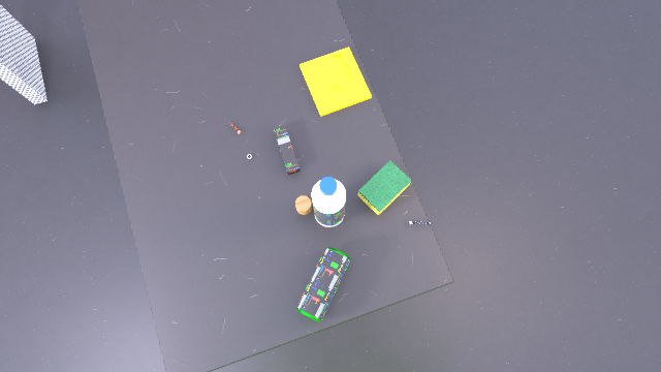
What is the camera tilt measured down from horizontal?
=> 73 degrees
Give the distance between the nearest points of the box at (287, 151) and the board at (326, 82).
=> 8 cm
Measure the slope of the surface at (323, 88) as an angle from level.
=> 0 degrees
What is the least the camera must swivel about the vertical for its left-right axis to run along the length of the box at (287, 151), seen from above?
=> 71 degrees
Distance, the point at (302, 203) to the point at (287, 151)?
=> 12 cm
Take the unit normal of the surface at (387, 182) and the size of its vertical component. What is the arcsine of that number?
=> 90 degrees
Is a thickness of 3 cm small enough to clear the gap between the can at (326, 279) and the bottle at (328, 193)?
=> Yep
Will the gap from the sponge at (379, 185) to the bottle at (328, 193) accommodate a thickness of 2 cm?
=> Yep
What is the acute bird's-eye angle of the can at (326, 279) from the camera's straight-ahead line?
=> 28 degrees
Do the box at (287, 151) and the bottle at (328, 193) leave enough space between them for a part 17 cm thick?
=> Nope
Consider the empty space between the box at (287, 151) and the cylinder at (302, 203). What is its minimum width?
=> 6 cm
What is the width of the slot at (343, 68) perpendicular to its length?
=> 2 cm
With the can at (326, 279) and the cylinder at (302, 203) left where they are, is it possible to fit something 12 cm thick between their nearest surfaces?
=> Nope
